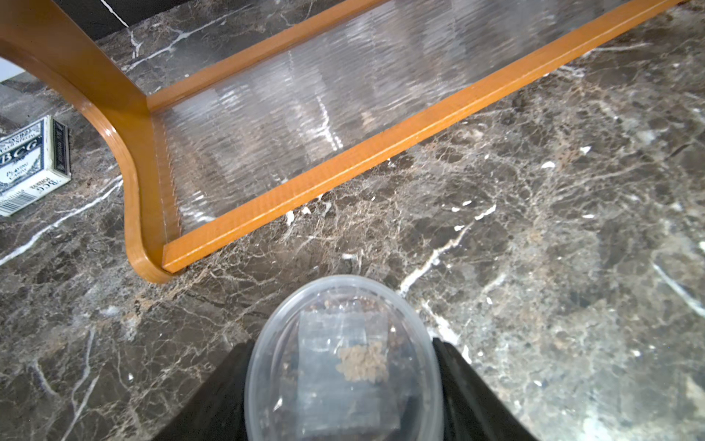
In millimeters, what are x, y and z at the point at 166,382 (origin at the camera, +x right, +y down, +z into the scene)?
(-115, 101, 158)

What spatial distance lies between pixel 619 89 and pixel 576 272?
151mm

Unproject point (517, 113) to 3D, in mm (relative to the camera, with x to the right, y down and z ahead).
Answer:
(138, -75, 198)

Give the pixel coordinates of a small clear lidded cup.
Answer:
[342,362]

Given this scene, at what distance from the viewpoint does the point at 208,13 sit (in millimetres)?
349

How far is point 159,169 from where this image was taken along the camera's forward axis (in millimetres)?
211

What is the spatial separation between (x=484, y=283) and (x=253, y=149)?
0.209 m

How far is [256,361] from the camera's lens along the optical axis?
79mm

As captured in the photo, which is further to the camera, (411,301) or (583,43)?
(583,43)

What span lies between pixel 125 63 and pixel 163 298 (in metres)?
0.331

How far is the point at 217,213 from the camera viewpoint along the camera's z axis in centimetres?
20.5

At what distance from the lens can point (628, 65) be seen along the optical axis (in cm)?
19.9

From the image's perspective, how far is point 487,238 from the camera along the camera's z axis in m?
0.163

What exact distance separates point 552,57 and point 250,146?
25.2 cm

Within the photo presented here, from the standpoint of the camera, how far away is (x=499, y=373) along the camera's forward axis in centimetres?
13.3

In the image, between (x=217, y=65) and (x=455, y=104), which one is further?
(x=217, y=65)

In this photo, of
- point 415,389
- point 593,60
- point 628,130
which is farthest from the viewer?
point 593,60

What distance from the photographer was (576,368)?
12.9 cm
